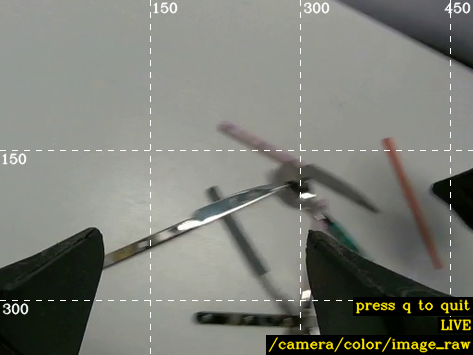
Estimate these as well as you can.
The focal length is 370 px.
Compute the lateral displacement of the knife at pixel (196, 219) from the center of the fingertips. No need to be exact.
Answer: 2cm left
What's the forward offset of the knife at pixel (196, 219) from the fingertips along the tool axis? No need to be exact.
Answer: 16cm
